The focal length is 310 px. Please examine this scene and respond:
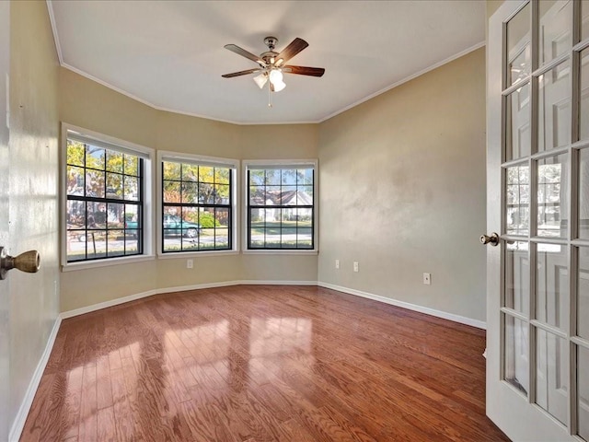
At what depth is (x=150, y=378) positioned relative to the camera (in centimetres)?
201

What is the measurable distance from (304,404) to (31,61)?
266 cm

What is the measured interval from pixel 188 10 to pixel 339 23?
1.18 metres

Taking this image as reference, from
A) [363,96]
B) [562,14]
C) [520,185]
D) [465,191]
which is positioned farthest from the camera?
[363,96]

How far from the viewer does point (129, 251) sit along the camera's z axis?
4.03 m

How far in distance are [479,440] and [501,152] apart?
1.36m

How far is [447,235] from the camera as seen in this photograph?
3.20 metres

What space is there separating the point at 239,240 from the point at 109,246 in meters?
1.82

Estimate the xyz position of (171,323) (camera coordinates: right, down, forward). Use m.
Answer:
(-1.23, 1.02, 3.10)

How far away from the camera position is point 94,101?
3.48 meters

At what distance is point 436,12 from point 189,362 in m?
3.24

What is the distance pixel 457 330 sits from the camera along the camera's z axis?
2900 millimetres

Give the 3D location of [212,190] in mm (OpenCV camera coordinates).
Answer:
(-1280, -479, 4828)

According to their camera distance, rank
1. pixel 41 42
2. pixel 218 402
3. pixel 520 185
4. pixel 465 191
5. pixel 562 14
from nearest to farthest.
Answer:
pixel 562 14 → pixel 520 185 → pixel 218 402 → pixel 41 42 → pixel 465 191

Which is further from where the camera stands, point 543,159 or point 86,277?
point 86,277

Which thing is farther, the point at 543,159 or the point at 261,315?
the point at 261,315

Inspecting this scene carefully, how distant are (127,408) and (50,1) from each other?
9.31 ft

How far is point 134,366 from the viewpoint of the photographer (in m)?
2.18

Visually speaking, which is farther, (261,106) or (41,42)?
(261,106)

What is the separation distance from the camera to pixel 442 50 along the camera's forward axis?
9.68 ft

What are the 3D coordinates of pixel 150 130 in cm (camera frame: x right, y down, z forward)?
(-194, -122, 420)

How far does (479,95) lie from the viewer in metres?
2.89

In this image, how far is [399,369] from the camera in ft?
7.04
